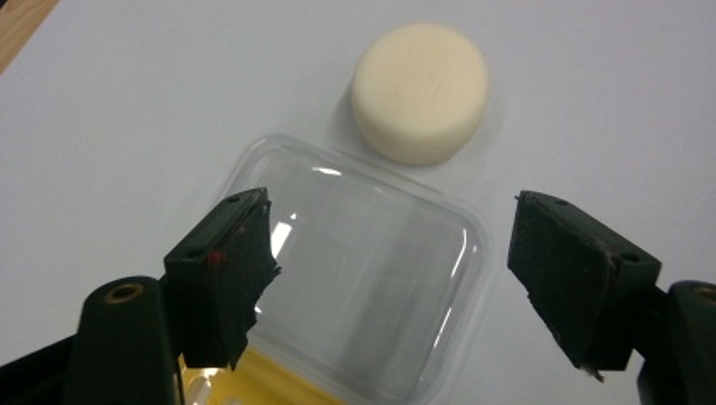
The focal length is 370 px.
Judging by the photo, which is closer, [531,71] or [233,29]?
[531,71]

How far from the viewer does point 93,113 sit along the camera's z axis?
0.773 feet

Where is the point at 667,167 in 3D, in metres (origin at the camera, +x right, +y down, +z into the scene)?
(0.155, -0.017, 0.180)

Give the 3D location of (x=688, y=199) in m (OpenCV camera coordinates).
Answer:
(0.160, -0.001, 0.174)

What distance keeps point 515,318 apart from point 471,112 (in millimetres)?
97

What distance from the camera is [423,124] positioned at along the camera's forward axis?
0.161 metres

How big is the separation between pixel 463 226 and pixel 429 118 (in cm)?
5.8

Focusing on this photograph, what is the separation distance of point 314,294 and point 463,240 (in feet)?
0.260

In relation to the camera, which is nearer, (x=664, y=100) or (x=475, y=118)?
(x=475, y=118)

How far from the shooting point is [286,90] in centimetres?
22.1

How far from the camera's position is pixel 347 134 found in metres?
0.207

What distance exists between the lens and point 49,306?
0.202m

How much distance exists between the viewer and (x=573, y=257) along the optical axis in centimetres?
7.6

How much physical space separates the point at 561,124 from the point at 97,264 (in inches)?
10.53

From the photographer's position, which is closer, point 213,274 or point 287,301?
point 213,274

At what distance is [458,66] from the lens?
16.7 cm

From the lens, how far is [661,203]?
0.576 ft

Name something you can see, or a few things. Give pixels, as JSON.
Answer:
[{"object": "clear lid", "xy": [363, 272]}]
